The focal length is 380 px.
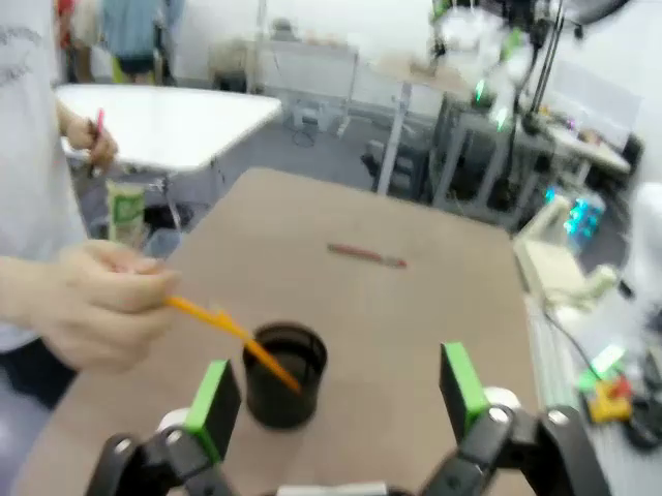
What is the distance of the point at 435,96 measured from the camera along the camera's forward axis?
3787mm

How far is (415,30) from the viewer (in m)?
3.353

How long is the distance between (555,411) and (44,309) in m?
0.290

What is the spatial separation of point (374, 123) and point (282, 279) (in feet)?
12.020

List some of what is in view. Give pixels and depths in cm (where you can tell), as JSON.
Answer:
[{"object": "reddish-brown pen", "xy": [366, 255], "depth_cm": 64.0}, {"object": "black mesh pen holder", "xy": [277, 405]}]

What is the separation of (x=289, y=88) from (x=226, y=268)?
396.6cm

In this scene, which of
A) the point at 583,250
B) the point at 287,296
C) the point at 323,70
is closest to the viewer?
the point at 287,296

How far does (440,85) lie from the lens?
2.040 metres

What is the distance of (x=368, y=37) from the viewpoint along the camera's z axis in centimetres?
349.4

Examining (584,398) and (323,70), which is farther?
(323,70)

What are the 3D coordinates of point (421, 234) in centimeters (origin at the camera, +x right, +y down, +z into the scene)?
(17.5, -4.1, 72.0)

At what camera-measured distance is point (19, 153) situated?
37.1 centimetres

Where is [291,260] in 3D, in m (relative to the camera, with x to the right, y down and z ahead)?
(-0.066, 0.010, 0.605)

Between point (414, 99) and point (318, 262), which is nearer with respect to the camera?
point (318, 262)

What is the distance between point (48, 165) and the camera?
447 millimetres

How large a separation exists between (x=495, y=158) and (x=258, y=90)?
299.6 cm

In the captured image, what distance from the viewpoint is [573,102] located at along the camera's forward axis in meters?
1.994

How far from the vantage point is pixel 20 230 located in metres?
0.399
